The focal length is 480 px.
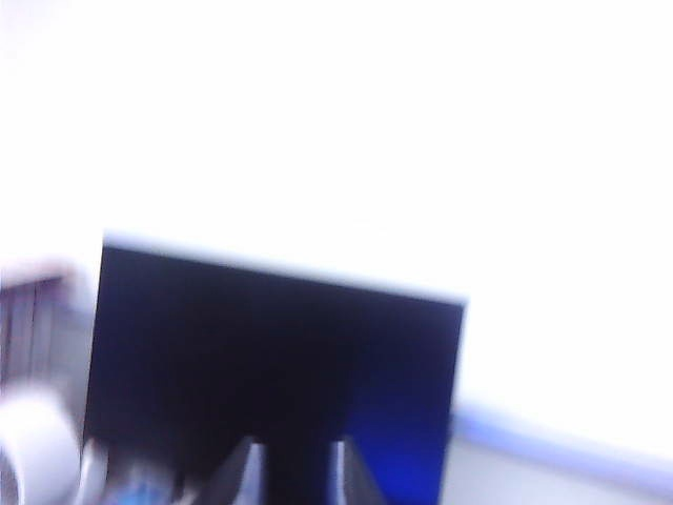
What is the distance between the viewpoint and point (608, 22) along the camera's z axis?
0.594m

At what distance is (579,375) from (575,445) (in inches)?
3.51

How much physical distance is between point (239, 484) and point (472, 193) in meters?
0.611

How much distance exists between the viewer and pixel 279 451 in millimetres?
607

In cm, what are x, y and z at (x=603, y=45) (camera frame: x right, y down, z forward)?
(32.4, -25.5, 59.6)

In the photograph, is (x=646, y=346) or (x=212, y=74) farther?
(x=212, y=74)

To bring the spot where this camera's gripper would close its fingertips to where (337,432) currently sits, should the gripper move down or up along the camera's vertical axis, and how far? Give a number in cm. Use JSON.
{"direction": "down", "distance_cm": 18.1}

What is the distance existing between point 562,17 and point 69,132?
846mm

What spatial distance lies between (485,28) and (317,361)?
0.489 metres

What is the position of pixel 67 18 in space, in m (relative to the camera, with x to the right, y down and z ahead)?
(-0.517, -0.437, 0.900)

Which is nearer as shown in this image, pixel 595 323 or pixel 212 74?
pixel 595 323

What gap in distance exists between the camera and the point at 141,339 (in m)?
0.689

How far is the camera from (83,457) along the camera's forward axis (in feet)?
2.545

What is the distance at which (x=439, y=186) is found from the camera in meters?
0.663

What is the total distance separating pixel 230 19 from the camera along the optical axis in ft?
2.539

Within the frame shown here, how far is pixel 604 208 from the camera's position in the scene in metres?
0.598

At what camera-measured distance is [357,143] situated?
703mm

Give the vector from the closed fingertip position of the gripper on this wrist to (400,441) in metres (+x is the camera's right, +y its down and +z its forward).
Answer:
(0.074, 0.179, 0.449)

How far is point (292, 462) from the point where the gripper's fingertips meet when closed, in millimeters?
556

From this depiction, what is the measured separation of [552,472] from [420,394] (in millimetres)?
234

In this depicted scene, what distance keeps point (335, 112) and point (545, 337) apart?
429 mm

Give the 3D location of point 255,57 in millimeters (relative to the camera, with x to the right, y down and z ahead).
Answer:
(-138, -306, 759)

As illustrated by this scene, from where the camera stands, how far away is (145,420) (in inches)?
27.14

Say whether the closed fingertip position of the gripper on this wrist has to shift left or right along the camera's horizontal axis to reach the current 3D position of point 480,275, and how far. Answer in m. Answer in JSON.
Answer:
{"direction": "right", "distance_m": 0.195}
